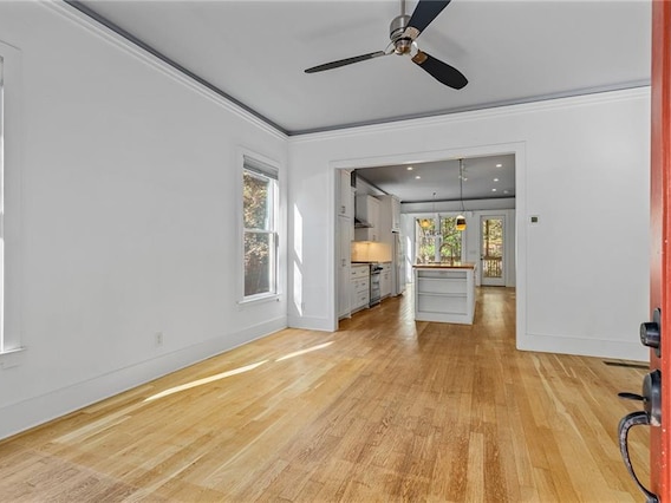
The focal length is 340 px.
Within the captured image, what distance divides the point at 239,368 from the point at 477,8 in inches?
139

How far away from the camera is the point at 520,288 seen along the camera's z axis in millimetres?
3870

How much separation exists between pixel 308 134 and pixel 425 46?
230 cm

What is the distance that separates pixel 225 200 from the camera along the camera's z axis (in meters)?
3.84

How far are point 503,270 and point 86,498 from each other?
10813 millimetres

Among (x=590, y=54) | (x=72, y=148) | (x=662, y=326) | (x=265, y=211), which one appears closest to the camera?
(x=662, y=326)

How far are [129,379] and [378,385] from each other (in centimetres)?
202

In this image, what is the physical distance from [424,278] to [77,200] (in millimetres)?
4639

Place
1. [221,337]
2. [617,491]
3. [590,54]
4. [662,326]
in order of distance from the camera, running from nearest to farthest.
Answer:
[662,326], [617,491], [590,54], [221,337]

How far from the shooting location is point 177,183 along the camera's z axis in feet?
10.7

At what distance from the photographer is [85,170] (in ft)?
8.23

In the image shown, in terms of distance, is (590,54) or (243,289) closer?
(590,54)

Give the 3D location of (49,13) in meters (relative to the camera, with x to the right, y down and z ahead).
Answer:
(-1.90, -1.58, 2.33)

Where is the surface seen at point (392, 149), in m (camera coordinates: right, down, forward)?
(0.76, -1.34, 4.46)

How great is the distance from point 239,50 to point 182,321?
249 cm

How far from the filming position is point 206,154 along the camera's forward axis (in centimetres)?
357

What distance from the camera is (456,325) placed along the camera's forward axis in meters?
5.21

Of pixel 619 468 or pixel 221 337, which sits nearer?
pixel 619 468

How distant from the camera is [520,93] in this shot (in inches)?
144

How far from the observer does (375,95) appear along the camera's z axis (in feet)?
12.3

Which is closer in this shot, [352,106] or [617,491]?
[617,491]

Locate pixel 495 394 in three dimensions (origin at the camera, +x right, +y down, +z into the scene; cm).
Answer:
(127, 113, 267)

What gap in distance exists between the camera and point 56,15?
2.36 metres
